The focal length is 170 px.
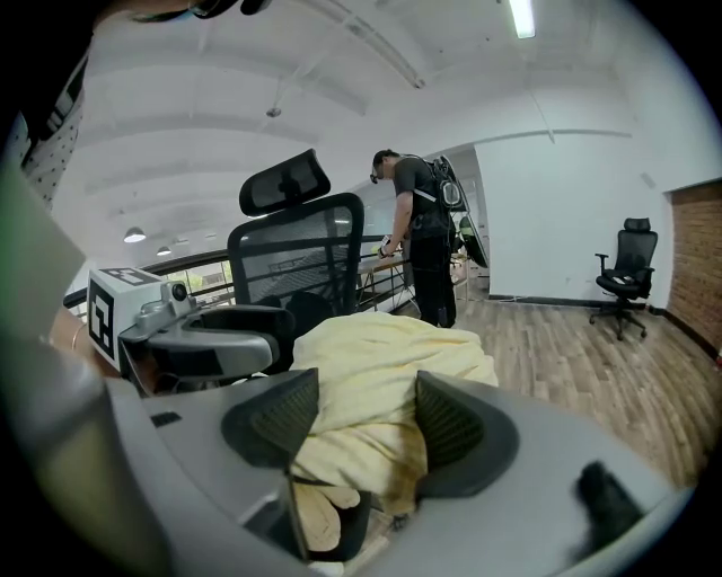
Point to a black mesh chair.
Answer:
(298, 248)

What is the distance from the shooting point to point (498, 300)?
2098 mm

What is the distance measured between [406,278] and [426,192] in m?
1.769

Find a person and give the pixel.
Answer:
(417,236)

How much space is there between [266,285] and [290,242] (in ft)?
0.552

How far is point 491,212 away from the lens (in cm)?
185.7

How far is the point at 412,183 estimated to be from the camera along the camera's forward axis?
102.0 cm

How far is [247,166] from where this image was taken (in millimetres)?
3321

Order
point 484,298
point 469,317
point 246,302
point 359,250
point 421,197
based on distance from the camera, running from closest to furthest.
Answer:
point 359,250 < point 246,302 < point 421,197 < point 469,317 < point 484,298

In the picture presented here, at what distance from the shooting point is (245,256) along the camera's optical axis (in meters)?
0.545

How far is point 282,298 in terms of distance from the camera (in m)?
0.521

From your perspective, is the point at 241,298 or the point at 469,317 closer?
the point at 241,298

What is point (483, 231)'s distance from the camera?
311.4cm

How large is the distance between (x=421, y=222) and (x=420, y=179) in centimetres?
30.4

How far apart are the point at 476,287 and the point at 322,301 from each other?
3.154 meters

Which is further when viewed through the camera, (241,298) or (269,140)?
(269,140)

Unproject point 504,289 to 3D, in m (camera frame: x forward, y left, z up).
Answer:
(2.003, -1.989, -0.036)

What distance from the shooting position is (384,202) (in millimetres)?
4787

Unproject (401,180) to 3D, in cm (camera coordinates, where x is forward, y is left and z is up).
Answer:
(103.1, -24.7, 72.2)
